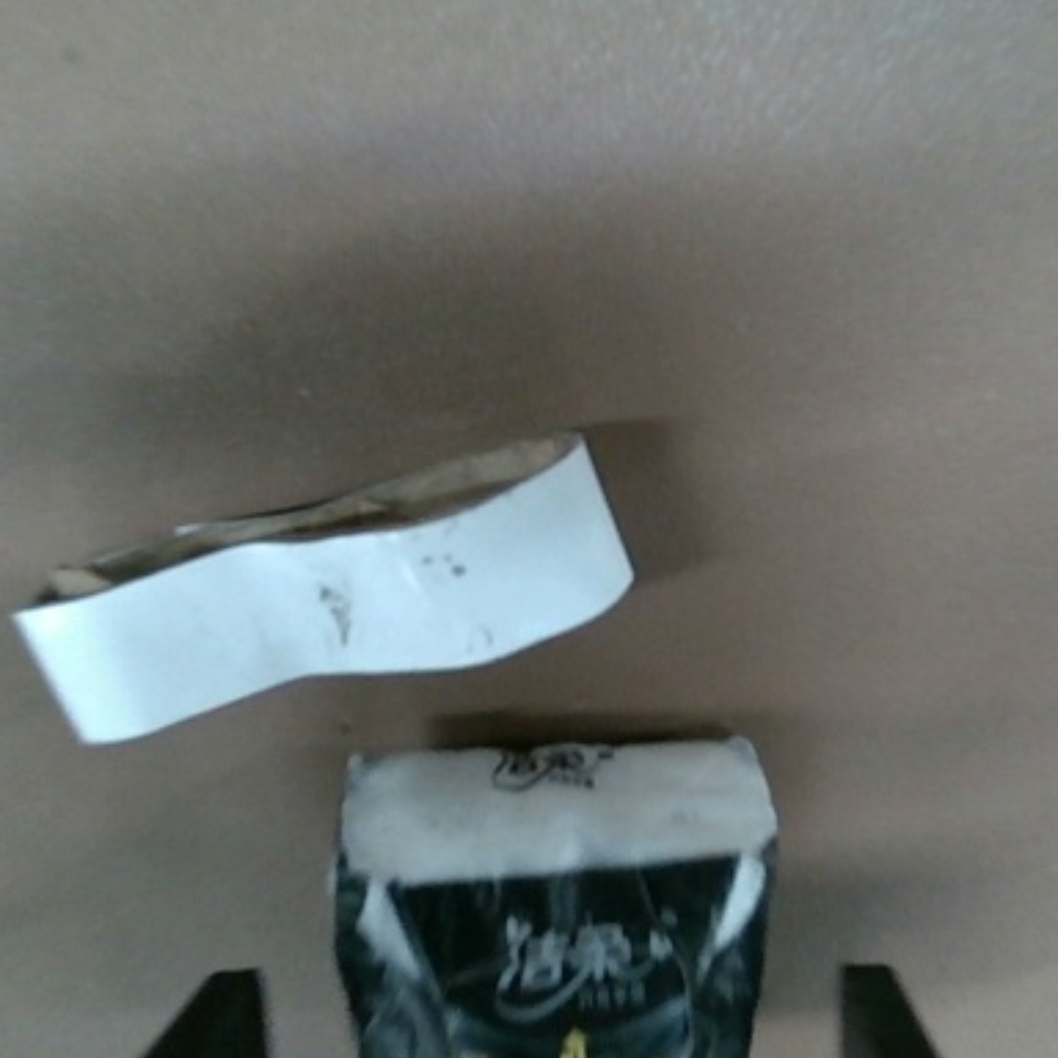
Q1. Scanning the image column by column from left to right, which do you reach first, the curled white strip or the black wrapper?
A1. The curled white strip.

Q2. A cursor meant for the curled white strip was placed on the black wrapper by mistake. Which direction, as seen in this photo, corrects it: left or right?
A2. Left.

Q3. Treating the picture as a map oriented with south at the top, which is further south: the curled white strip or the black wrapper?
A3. The curled white strip.

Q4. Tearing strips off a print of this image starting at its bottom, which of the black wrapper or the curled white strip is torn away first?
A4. The black wrapper.

